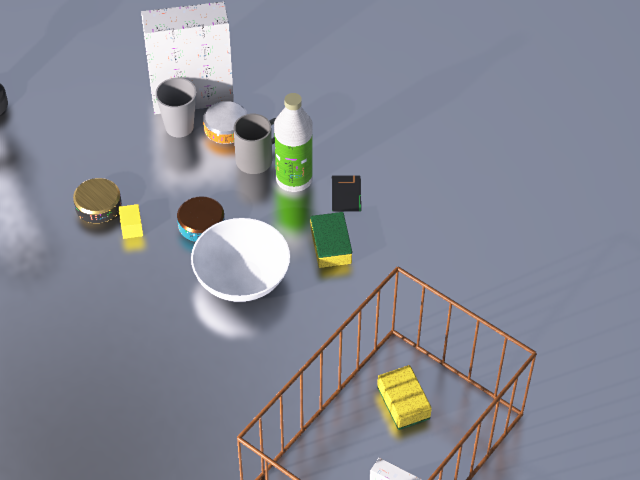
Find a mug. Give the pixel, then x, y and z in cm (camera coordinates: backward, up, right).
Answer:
(253, 143), at (-266.2, 17.6, -12.1)

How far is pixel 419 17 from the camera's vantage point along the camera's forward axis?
117.53 inches

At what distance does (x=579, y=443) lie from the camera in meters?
2.386

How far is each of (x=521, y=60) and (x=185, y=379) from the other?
3.199ft

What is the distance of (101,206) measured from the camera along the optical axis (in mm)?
2638

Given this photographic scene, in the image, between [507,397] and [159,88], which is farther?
[159,88]

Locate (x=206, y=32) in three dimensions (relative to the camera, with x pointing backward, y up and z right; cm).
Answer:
(-267.2, 37.9, -20.7)

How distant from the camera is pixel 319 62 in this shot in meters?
2.907

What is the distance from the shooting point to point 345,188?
2.710 m

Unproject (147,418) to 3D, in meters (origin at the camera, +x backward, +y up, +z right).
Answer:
(-2.411, -0.294, -0.284)

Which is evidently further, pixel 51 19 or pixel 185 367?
pixel 51 19

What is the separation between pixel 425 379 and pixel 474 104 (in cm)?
63.8

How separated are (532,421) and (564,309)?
0.777 feet

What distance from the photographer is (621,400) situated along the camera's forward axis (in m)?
2.436

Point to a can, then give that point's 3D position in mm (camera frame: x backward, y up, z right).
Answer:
(198, 216), at (-2625, 42, -218)

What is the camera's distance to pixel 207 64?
2738 mm

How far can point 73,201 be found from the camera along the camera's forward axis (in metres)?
2.689

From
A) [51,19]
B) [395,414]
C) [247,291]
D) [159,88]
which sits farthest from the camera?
[51,19]

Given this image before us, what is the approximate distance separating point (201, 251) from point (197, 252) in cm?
1.3
